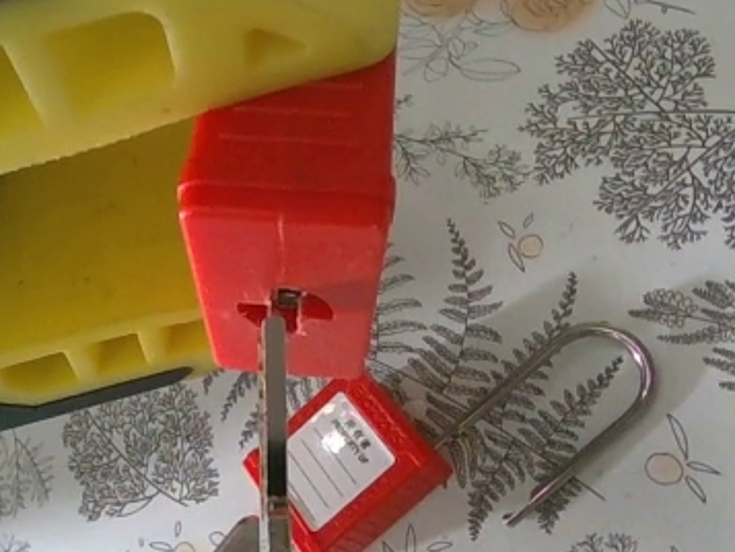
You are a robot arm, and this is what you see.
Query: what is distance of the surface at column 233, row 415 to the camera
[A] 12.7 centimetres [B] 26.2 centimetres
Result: B
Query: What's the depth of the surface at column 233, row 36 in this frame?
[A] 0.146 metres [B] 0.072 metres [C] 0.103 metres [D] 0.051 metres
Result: B
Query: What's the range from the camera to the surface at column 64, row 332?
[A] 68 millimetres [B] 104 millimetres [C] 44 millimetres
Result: B
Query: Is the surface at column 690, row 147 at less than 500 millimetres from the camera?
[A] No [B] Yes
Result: B
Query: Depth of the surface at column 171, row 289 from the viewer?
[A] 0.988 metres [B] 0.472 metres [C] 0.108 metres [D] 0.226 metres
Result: C
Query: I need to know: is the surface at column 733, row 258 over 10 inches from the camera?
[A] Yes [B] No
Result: B
